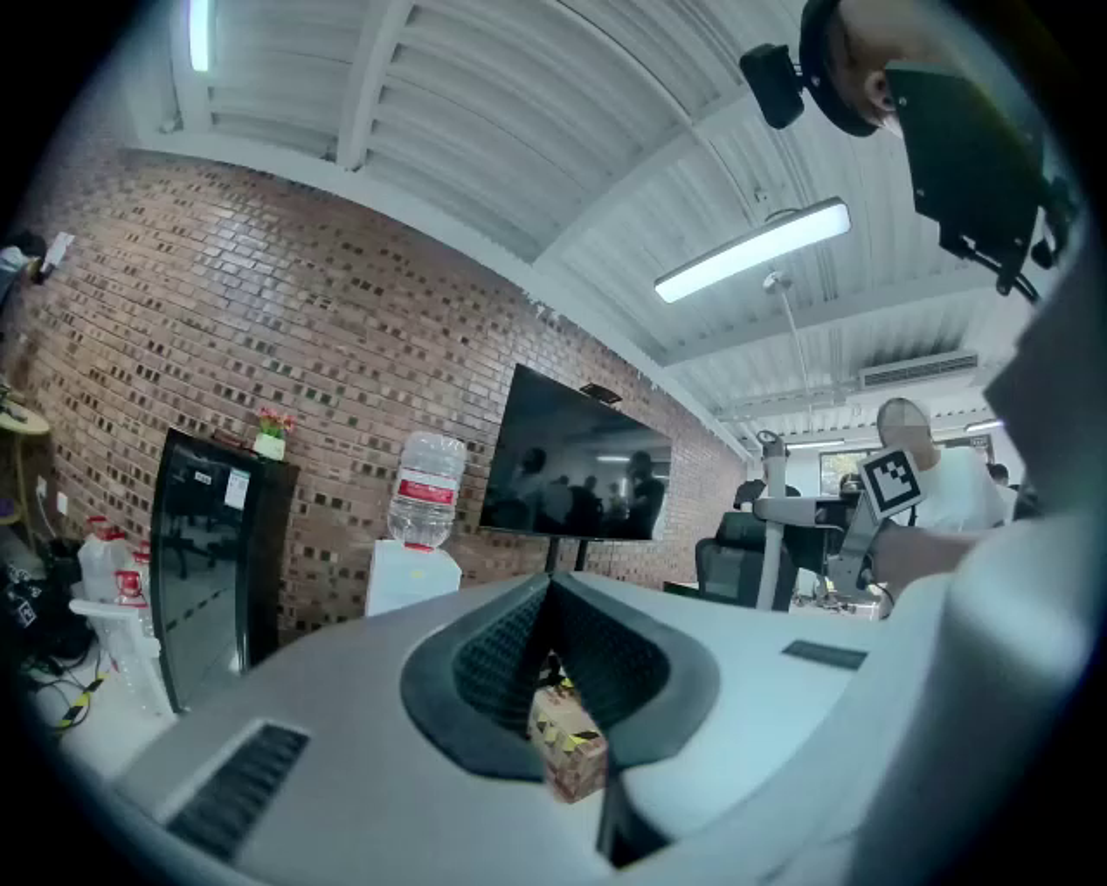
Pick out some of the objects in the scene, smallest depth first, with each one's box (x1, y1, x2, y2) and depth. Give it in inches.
1. large clear water bottle: [387, 433, 465, 550], 34.6 in
2. black office chair: [695, 512, 797, 613], 43.3 in
3. black flat-screen television: [481, 365, 671, 540], 50.0 in

